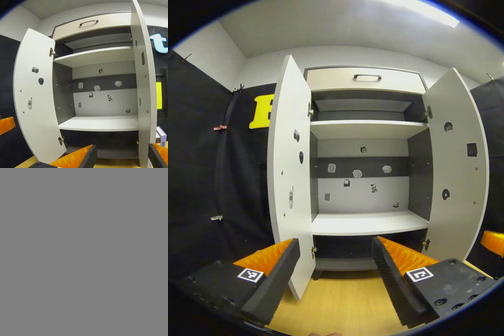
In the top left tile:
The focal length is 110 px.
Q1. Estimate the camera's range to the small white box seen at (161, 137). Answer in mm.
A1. It's 346mm away.

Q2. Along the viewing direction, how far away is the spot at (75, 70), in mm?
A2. It's about 877mm away.

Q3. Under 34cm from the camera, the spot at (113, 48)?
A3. No

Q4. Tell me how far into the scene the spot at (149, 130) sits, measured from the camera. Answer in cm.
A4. Roughly 18.4cm.

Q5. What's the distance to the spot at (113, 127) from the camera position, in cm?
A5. Roughly 48.0cm.

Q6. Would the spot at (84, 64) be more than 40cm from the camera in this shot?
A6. Yes

